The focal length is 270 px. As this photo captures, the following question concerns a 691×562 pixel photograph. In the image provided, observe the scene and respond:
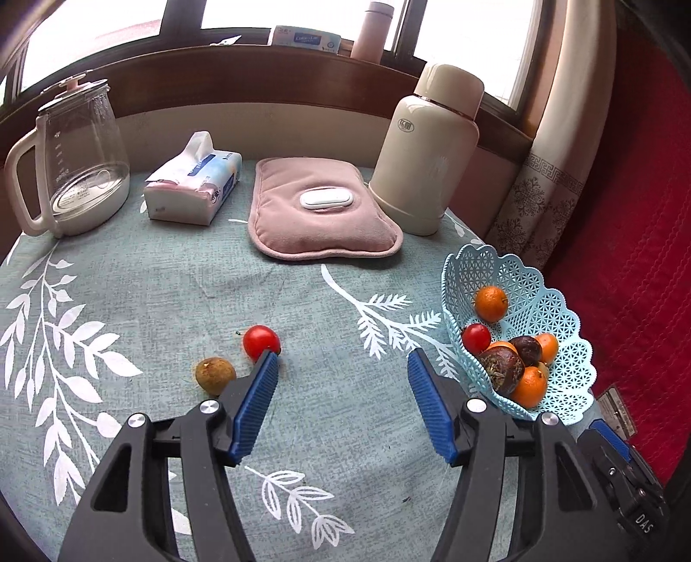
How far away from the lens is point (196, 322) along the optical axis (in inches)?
7.46

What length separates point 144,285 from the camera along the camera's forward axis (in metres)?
0.19

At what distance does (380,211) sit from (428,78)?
0.19m

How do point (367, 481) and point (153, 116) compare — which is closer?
point (367, 481)

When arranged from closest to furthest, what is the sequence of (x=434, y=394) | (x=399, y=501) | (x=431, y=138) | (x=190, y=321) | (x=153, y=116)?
1. (x=434, y=394)
2. (x=399, y=501)
3. (x=190, y=321)
4. (x=431, y=138)
5. (x=153, y=116)

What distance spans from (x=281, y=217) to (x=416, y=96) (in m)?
0.24

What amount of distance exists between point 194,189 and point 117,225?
12.6 cm

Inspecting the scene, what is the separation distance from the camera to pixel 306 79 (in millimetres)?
374

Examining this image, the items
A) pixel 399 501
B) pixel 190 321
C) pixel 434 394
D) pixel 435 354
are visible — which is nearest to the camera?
pixel 434 394

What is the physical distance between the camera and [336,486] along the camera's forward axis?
13.1cm

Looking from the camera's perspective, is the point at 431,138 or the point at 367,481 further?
the point at 431,138

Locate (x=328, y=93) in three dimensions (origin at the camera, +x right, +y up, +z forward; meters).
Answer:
(-0.026, 0.364, 0.408)

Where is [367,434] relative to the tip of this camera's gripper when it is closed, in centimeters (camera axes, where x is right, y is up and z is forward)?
(1.7, -6.7, 3.1)

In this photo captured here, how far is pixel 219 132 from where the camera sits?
0.39m

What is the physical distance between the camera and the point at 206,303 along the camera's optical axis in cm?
20.3

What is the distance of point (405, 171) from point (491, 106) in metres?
0.68

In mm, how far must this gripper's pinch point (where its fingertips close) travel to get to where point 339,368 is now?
69

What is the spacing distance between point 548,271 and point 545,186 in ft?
1.21

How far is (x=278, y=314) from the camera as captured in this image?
21.7cm

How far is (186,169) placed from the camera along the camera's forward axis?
25.7 centimetres

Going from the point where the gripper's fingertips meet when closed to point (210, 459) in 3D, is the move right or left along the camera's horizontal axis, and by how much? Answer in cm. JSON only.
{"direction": "left", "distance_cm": 3.3}

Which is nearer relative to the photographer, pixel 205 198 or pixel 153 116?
pixel 205 198

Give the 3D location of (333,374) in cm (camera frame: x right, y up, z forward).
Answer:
(-0.7, -6.5, 19.0)

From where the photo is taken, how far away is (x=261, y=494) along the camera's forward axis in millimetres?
117

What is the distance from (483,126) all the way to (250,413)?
31.58 inches

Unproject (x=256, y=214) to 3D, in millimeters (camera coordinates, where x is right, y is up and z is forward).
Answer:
(-97, 81, 282)

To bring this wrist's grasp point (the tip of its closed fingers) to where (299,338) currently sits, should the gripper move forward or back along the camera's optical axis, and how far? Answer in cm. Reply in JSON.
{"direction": "forward", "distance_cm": 7.4}
